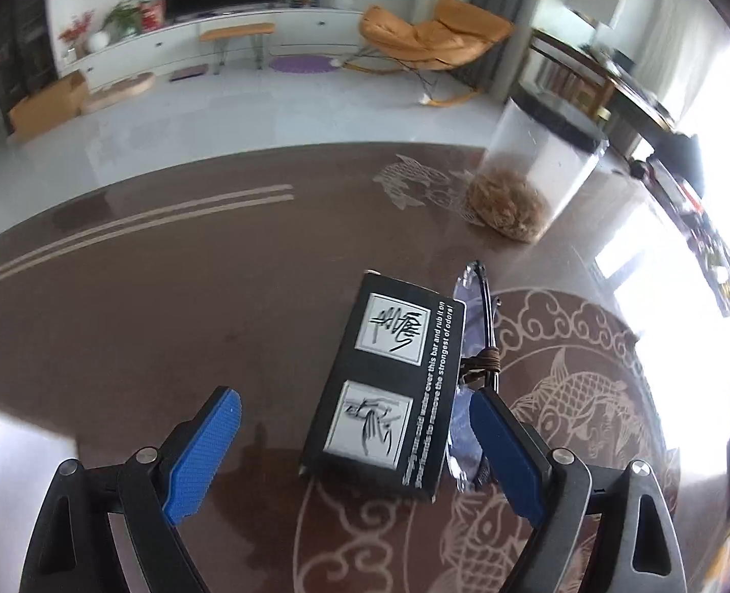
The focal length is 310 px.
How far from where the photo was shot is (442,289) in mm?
211

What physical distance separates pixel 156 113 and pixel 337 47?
141.6cm

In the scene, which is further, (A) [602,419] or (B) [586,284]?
(B) [586,284]

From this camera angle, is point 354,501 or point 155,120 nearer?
point 354,501

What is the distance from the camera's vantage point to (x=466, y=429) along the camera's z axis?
153 millimetres

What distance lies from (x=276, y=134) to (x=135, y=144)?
743mm

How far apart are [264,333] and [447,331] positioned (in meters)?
0.10

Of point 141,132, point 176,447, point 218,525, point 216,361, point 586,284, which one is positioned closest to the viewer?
point 176,447

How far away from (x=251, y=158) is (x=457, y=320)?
0.23 meters

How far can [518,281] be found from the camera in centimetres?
22.9

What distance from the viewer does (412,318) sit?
0.15 m

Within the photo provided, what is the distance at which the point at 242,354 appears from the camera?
164 millimetres

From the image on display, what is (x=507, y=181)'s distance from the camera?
218 millimetres

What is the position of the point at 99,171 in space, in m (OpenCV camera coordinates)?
(-1.240, -0.605, 0.984)

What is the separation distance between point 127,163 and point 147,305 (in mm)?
1412

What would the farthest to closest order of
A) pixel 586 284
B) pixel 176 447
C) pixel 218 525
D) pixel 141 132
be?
1. pixel 141 132
2. pixel 586 284
3. pixel 218 525
4. pixel 176 447

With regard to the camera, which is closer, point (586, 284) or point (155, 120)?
point (586, 284)

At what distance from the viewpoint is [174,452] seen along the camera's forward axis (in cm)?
6.6

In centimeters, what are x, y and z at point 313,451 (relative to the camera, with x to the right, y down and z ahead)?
(-2.0, 6.2, 11.4)

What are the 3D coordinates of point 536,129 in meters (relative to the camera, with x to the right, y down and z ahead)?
(0.119, -0.115, 0.169)

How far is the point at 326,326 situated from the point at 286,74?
82.18 inches

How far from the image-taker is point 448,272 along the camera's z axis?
8.65 inches

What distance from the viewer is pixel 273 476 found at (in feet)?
0.44
